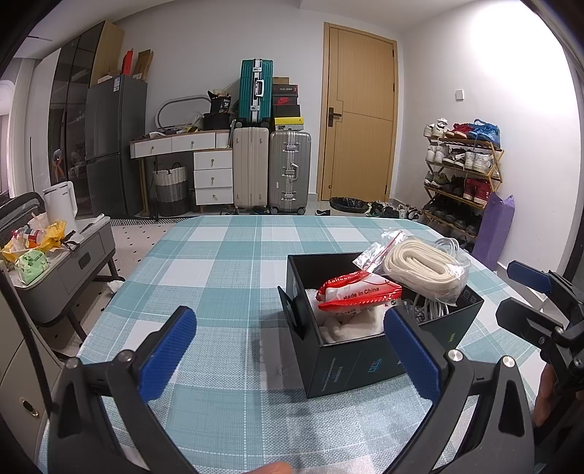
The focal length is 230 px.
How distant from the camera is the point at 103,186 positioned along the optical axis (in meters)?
1.554

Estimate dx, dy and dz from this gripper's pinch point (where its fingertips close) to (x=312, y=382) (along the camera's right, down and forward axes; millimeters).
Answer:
(16, 66, 8)

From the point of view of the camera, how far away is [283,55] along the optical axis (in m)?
1.693

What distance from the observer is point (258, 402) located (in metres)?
0.144

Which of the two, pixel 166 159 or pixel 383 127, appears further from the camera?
pixel 383 127

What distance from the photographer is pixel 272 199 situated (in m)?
1.919

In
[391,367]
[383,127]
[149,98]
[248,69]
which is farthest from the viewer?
[383,127]

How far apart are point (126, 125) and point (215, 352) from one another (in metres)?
2.245

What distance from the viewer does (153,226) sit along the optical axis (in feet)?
5.304

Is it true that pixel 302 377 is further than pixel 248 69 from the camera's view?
No

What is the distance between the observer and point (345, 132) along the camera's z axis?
216.6 centimetres

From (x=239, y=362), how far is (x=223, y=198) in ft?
6.027

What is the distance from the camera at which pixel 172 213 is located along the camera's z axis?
71.63 inches

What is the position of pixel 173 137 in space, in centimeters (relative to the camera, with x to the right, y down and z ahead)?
(-98.8, -88.3, 154.8)

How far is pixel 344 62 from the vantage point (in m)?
1.793

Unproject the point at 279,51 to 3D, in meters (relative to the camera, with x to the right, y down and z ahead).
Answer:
(-0.113, -1.951, 1.667)

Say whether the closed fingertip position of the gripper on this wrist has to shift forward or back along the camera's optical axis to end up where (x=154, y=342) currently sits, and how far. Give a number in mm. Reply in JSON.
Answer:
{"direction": "back", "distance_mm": 61}

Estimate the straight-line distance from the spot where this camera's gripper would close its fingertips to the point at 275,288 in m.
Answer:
0.165

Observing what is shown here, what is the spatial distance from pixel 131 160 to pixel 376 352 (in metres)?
2.348

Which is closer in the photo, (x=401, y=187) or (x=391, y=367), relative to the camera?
(x=391, y=367)

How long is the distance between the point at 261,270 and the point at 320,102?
2.260 metres

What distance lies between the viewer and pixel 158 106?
171.2 cm

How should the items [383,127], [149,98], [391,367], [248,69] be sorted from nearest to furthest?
[391,367]
[248,69]
[149,98]
[383,127]

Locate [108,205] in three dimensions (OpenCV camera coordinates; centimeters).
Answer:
(-179.7, -37.0, 164.3)

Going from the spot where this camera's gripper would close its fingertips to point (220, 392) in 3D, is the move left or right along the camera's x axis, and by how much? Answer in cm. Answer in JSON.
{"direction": "left", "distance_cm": 5.8}

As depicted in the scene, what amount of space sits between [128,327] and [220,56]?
97.79 inches

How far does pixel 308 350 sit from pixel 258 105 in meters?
1.903
